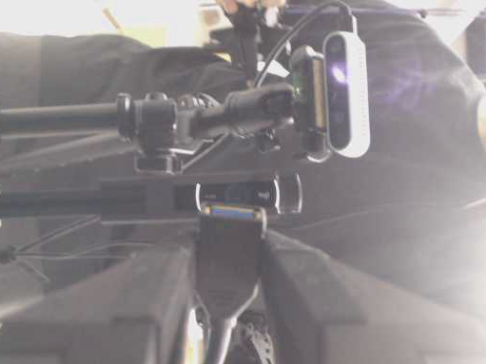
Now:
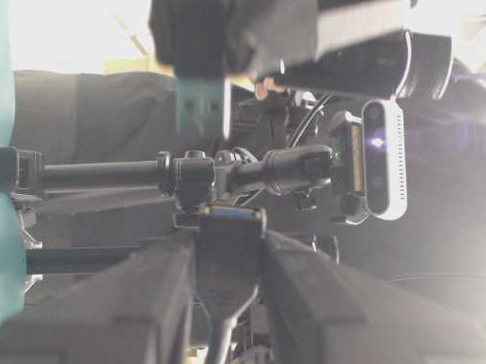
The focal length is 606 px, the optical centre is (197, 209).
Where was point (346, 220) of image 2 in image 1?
[308, 157]
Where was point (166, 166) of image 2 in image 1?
[126, 109]
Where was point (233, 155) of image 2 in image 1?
[196, 100]
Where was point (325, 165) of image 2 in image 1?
[288, 104]
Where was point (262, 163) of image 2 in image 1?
[224, 107]
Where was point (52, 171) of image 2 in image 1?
[8, 115]
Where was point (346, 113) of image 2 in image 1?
[308, 48]
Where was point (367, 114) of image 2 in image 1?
[329, 48]
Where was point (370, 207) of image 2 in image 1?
[332, 143]
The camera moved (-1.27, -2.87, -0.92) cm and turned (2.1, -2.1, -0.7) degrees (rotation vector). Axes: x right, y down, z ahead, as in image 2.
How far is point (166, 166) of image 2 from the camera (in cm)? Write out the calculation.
Same point in image 1: (126, 109)
Lens distortion: small
Without the rotation = (126, 109) rotated by (-2.1, 2.1, 0.7) degrees = (150, 131)
Parallax in y = 131 − 166 = -35 px
Pixels from centre = 131 − 209 = -78 px
Depth = (focal length × move down − pixels from centre × move ahead) / parallax = (606 × (-2.87) − (-78) × (-0.92)) / (-35) = (-1739.22 − 71.76) / (-35) = -1810.98 / (-35) = 51.7 cm
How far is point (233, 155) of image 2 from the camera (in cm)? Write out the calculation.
Same point in image 1: (196, 100)
Lens distortion: small
Without the rotation = (196, 100) rotated by (-2.1, 2.1, 0.7) degrees = (219, 123)
Parallax in y = 123 − 155 = -32 px
Pixels from centre = 123 − 209 = -86 px
Depth = (focal length × move down − pixels from centre × move ahead) / parallax = (606 × (-2.87) − (-86) × (-0.92)) / (-32) = (-1739.22 − 79.12) / (-32) = -1818.34 / (-32) = 56.8 cm
